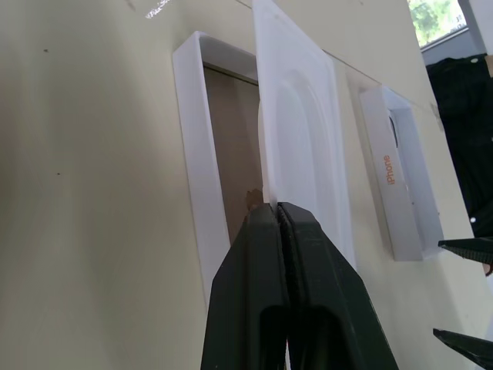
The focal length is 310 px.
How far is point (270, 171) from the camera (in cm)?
10.7
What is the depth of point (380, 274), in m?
0.266
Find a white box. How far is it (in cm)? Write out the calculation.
Location: (410, 206)
Edges: (384, 87), (421, 259)
Size in pixels = √((421 - 384)² + (259 - 87)²) = 176 px
True size ≈ 17.9 cm
Depth = focal length · true size / size in pixels = 310 · 17.9 / 176 = 31.5 cm
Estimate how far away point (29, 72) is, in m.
0.104
